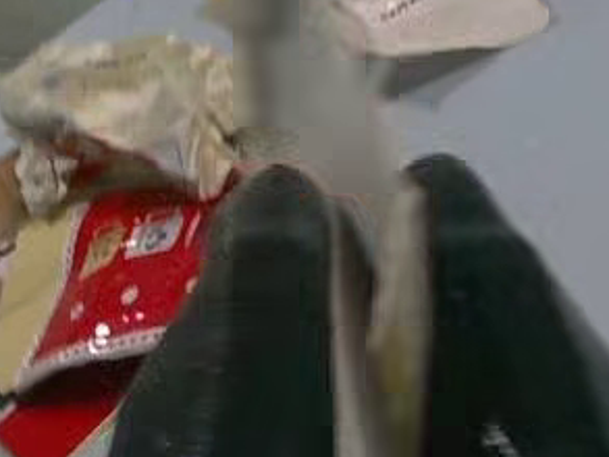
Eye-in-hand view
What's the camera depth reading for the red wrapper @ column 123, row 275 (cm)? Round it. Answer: around 25 cm
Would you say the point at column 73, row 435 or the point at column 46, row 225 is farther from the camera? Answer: the point at column 46, row 225
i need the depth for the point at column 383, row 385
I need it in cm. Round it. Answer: around 7 cm
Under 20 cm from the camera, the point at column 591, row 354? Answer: yes
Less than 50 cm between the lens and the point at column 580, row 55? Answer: yes
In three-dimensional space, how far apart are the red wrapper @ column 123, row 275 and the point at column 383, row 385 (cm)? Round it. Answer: around 19 cm
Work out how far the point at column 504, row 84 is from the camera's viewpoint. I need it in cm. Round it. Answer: around 29 cm
